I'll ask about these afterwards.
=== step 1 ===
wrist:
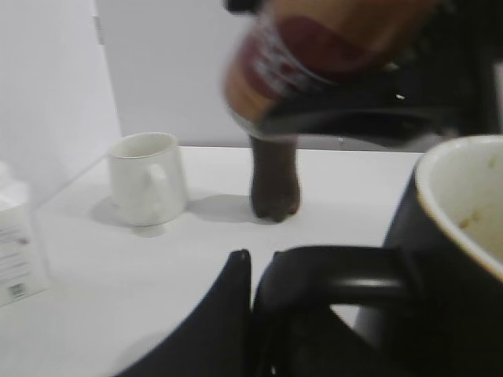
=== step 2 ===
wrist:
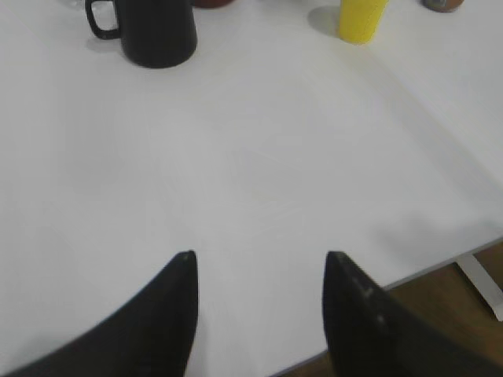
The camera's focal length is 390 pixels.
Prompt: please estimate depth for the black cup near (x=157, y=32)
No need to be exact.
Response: approx. 42 cm

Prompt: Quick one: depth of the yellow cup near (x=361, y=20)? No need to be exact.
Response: approx. 46 cm

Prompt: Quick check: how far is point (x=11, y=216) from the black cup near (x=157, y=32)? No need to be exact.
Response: approx. 24 cm

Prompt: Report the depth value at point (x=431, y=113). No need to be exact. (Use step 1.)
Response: approx. 15 cm

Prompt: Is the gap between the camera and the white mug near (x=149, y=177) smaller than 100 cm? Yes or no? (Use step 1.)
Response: yes

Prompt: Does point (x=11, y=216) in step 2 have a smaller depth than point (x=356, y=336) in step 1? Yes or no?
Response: no

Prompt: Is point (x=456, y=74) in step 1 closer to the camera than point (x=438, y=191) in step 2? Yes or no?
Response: yes

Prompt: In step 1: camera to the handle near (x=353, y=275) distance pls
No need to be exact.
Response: approx. 7 cm

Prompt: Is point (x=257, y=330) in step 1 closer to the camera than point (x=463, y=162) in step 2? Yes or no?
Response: yes

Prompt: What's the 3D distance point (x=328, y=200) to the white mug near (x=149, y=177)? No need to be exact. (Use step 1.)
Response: approx. 22 cm

